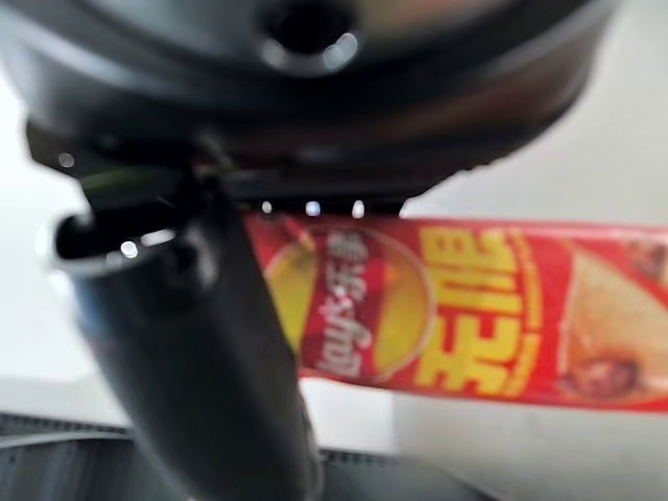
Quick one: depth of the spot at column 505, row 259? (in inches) 3.9 inches
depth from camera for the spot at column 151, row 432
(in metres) 0.071 metres
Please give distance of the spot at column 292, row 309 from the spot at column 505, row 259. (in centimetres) 6.9 centimetres
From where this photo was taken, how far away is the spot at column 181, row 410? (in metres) 0.069 metres
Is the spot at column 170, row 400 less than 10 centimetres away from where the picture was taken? Yes
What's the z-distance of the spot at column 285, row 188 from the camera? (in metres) 0.073 metres
